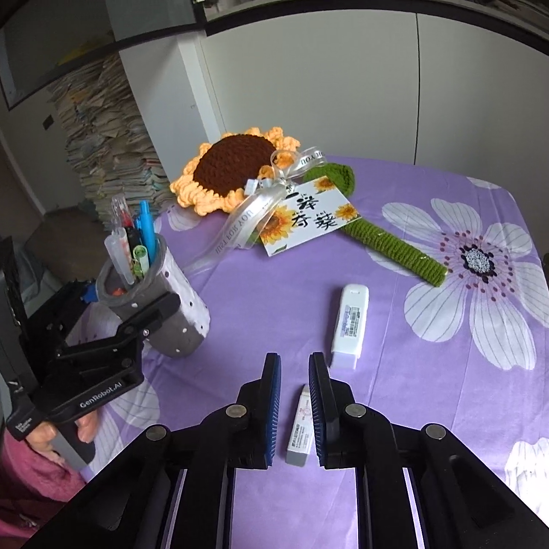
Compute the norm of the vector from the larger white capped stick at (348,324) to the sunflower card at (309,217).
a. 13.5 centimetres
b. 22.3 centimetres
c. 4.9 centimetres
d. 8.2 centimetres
a
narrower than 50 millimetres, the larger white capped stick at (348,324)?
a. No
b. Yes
b
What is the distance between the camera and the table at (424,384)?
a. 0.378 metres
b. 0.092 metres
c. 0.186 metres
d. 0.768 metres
c
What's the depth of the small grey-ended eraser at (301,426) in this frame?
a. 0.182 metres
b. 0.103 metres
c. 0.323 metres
a
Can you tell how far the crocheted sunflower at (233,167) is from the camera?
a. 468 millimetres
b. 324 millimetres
b
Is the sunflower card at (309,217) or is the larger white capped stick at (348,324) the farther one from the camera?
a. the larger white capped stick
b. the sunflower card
b
